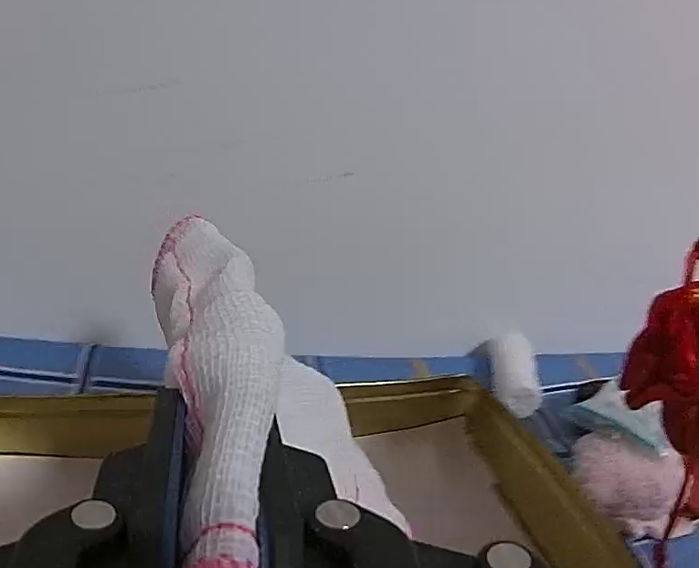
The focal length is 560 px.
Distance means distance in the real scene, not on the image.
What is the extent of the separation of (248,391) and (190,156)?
26.3 centimetres

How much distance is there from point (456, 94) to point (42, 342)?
33.5 cm

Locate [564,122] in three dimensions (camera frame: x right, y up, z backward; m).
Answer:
(0.165, 0.114, -0.386)

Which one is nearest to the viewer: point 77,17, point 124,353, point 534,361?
point 77,17

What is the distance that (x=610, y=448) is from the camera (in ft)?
0.987

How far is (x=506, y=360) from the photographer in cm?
40.2

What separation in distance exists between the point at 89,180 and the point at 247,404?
0.279m

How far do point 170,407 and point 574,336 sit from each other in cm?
43.2

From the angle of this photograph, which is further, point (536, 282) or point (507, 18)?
point (536, 282)

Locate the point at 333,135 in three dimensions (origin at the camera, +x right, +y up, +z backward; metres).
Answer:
(-0.008, 0.094, -0.352)

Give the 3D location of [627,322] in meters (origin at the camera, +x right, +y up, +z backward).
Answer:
(0.263, -0.037, -0.479)

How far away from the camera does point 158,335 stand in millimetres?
376

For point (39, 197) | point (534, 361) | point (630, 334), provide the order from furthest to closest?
1. point (630, 334)
2. point (534, 361)
3. point (39, 197)

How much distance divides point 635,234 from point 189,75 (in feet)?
1.240

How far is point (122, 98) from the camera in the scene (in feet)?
1.017

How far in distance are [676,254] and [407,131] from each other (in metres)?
0.300

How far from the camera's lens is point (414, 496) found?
0.285 metres

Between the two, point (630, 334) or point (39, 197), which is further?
point (630, 334)

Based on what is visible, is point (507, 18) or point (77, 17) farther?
point (507, 18)

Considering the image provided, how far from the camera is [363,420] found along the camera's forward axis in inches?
12.39

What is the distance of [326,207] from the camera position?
370mm

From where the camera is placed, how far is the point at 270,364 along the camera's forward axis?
0.374ft

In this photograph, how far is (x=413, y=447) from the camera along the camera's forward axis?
319mm
